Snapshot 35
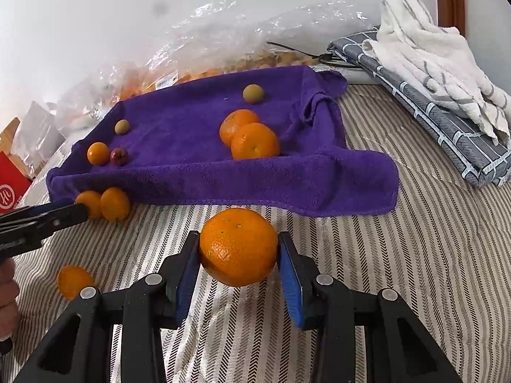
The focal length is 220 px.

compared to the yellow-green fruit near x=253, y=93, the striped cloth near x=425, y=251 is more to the right in this shot.
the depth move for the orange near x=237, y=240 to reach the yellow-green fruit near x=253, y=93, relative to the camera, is farther
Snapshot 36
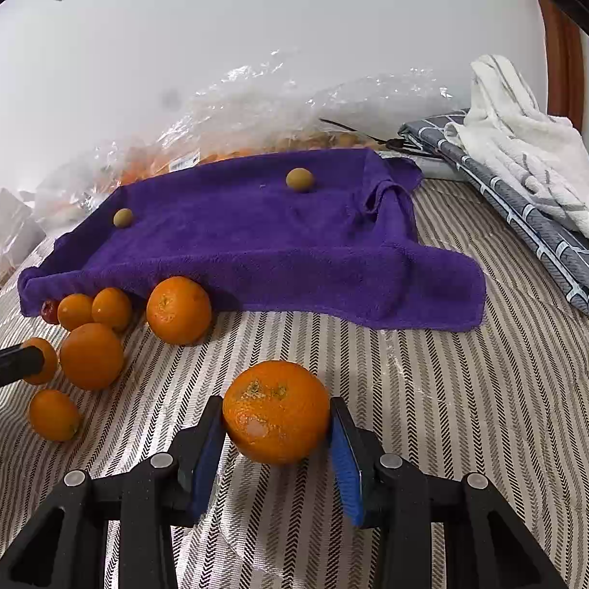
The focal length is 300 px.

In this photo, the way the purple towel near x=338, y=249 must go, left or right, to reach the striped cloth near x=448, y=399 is right.
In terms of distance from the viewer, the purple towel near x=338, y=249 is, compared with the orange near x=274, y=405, farther.
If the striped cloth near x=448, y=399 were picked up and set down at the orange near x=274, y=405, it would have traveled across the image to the left.
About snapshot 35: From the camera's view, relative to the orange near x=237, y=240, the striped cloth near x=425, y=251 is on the right.
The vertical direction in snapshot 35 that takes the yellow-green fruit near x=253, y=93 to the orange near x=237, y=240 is down.
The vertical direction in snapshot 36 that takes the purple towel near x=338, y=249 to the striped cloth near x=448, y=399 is down.
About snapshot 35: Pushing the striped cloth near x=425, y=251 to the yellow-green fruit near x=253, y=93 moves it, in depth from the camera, farther
